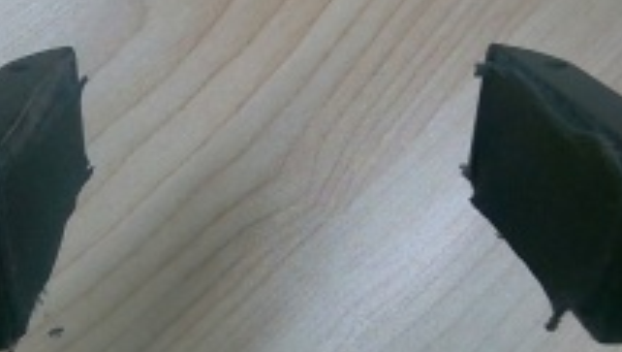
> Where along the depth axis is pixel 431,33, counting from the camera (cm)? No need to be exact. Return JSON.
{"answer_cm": 19}
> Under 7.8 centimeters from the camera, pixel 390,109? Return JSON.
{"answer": false}
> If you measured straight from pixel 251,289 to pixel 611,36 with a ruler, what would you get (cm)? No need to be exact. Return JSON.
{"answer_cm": 14}
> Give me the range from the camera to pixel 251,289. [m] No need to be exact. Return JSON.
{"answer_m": 0.16}
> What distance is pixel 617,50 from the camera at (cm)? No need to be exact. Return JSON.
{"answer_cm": 20}
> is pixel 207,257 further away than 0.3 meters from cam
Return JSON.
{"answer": false}
